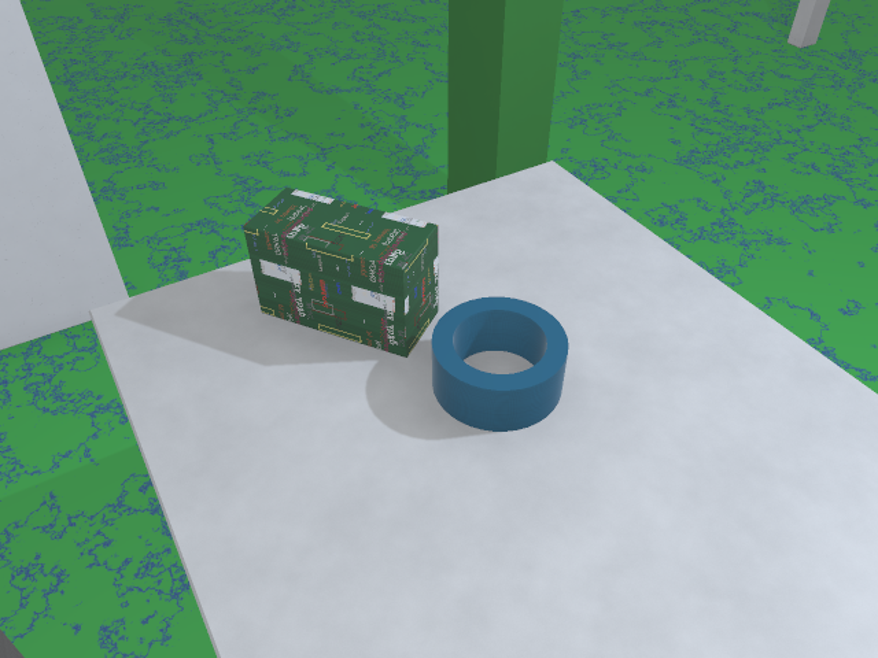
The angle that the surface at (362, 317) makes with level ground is 90°.
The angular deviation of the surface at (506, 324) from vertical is 0°.
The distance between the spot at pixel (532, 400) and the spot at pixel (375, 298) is 15.7 cm.
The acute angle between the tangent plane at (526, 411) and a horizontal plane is 90°.
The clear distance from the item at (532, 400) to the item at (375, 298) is 2.7 cm.
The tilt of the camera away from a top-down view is 48°.
